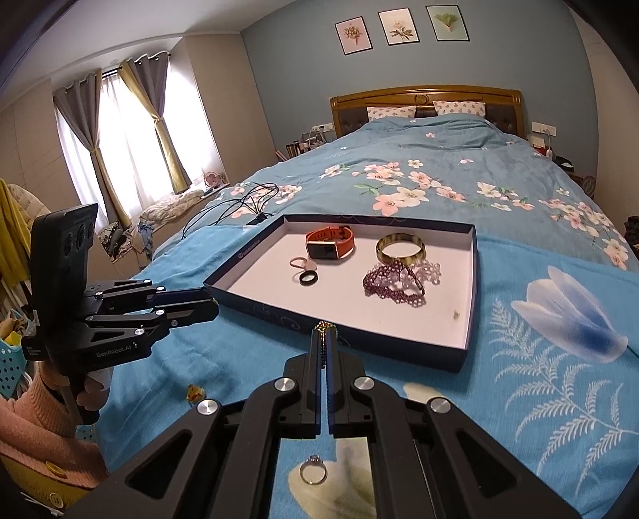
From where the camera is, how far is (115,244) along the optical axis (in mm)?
1526

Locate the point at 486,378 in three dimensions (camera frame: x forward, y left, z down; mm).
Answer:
(145, -127, 78)

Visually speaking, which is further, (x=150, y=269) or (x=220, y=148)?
(x=220, y=148)

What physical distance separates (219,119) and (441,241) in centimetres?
267.3

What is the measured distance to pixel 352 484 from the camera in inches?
4.48

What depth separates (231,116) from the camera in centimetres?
213.9

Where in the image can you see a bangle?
(400,248)

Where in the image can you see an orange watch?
(329, 242)

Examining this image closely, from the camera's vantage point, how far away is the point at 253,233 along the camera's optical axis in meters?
0.429

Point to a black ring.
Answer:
[308,278]

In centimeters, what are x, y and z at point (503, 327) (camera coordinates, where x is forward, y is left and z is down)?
(17.3, -16.4, 4.6)

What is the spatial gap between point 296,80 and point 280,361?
9.398 ft

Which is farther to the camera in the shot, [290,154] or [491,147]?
[290,154]

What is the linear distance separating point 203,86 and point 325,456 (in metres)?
2.893

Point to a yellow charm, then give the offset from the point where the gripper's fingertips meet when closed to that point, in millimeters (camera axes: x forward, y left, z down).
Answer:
(194,393), offset (56, 117, 71)

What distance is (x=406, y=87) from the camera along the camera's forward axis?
61.75 inches

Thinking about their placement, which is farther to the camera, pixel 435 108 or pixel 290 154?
pixel 290 154

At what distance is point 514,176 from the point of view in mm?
657

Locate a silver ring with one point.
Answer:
[313,471]

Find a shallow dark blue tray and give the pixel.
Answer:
(471, 288)

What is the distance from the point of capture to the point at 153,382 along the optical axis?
21.0 cm

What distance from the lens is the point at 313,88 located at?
2020 mm

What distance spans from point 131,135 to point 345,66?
2.215 metres
